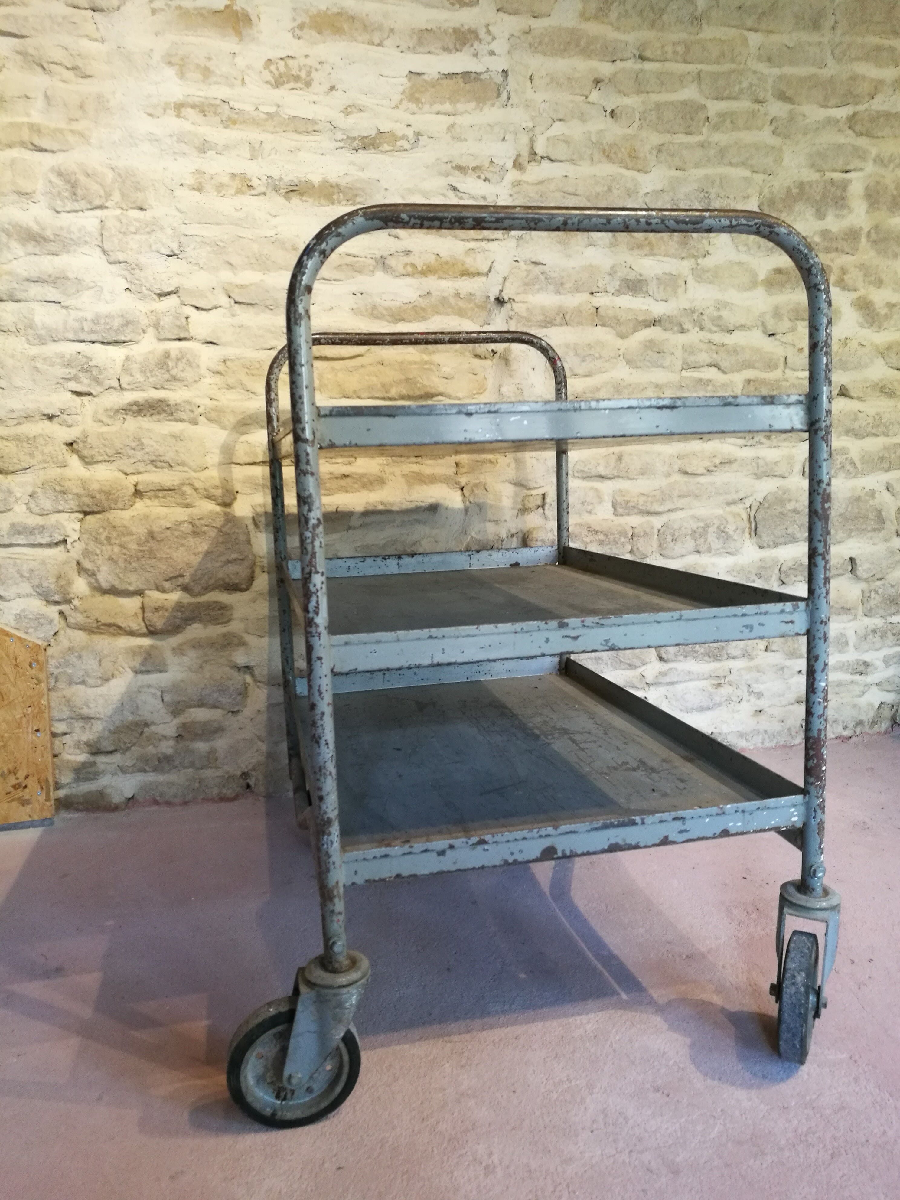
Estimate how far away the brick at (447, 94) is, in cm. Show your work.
Edge pixels: (402, 92), (504, 90)
True size ≈ 22.3 cm
Size in the image = √((504 - 402)² + (92 - 90)²) = 102 px
Focal length ≈ 940 px
Distance from the camera = focal length × true size / size in the image = 940 × 22.3 / 102 = 205.5 cm
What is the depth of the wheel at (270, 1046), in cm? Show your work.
Edge pixels: (227, 1062), (361, 1062)
True size ≈ 14.8 cm
Size in the image = 361 - 227 = 134 px
Distance from the camera = focal length × true size / size in the image = 940 × 14.8 / 134 = 103.8 cm
